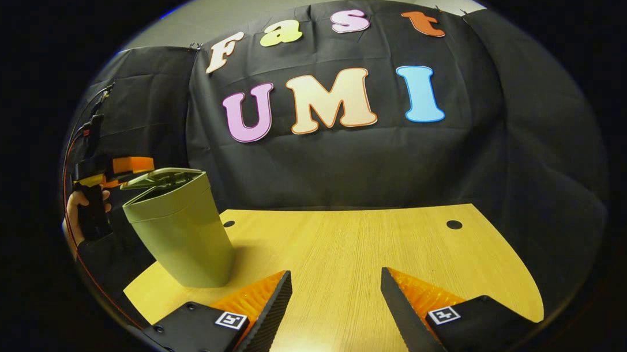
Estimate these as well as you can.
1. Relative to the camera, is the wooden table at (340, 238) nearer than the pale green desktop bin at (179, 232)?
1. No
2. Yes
1. No
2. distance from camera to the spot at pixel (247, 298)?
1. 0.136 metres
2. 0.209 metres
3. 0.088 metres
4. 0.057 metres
3. 0.088 metres
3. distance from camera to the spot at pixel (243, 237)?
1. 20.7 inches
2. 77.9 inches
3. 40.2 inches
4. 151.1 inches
1. 20.7 inches
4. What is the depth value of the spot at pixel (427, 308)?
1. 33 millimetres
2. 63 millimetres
2. 63 millimetres
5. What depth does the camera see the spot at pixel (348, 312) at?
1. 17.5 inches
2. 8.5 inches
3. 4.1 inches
2. 8.5 inches
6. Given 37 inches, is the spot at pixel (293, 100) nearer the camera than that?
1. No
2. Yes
2. Yes
